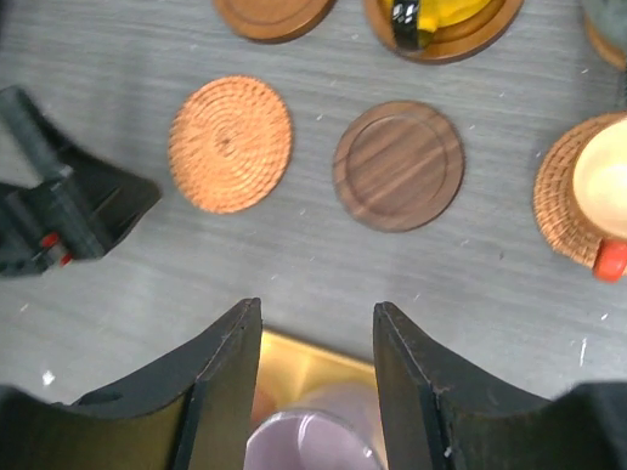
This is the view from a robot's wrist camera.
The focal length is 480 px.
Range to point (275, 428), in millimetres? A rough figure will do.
Point (275, 428) sits about 283 millimeters away.
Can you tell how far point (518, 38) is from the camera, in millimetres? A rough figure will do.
311 millimeters from the camera.
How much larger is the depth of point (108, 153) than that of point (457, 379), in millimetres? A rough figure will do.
By about 338 millimeters.
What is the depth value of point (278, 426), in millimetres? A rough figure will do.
289 millimeters.
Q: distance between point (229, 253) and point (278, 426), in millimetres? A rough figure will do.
I get 140 millimeters.
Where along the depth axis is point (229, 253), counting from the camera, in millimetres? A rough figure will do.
Estimated at 373 millimeters.
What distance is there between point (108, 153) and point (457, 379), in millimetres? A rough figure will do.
Around 405 millimeters.
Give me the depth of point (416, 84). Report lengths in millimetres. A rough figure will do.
Looks like 332 millimeters.
